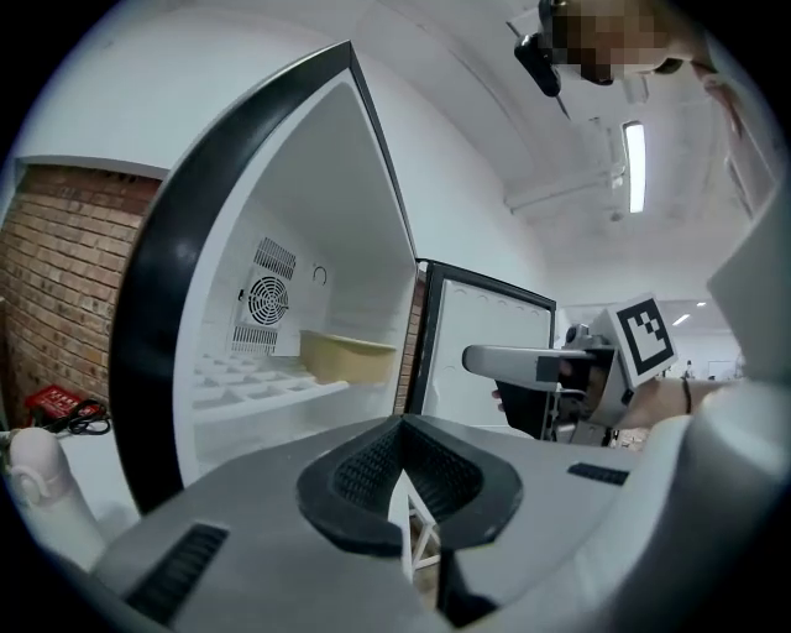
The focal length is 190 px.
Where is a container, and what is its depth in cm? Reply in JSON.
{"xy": [346, 357], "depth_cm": 19.2}
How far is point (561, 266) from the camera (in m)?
2.614
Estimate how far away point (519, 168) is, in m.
1.536
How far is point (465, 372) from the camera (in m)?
0.405
